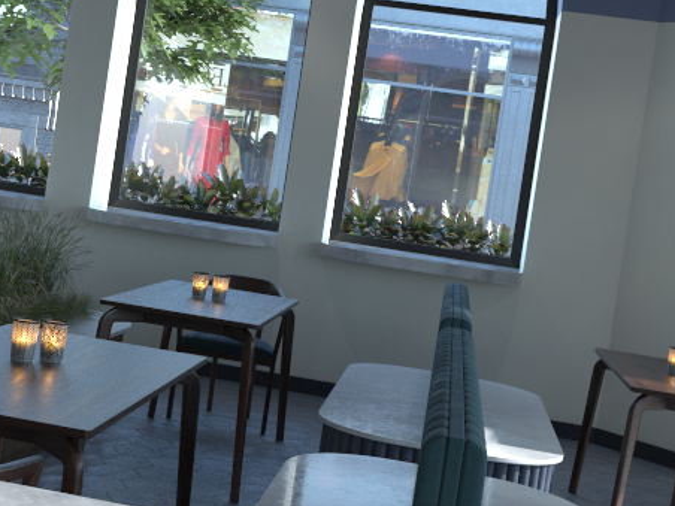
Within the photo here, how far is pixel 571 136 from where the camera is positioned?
8.52 m

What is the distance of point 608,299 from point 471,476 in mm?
6166

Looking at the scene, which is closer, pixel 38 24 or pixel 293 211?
pixel 293 211

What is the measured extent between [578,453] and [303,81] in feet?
10.2

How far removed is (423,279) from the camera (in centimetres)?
864

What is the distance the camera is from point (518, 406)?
653 cm

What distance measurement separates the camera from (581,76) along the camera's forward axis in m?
8.50

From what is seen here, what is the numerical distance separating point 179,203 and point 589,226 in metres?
2.79

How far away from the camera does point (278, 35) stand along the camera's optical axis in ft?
30.0

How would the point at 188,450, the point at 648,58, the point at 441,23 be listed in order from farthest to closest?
the point at 441,23 → the point at 648,58 → the point at 188,450

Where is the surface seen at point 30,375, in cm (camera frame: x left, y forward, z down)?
(84, 358, 34)

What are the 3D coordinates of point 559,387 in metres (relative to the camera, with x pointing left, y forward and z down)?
(-1.40, 8.59, 0.85)

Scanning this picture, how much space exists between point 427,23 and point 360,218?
4.63ft

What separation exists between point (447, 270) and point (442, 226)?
0.84m

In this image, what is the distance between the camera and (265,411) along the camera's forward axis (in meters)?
7.13

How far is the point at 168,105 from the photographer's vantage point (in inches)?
364

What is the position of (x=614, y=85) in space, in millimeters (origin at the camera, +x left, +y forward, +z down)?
(-1738, 8487, -1057)

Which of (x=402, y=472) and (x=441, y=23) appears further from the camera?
(x=441, y=23)

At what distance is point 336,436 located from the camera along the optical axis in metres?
5.34

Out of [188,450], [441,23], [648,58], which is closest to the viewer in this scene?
[188,450]

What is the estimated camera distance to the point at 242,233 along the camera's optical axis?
845 centimetres

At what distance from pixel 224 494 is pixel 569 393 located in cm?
347
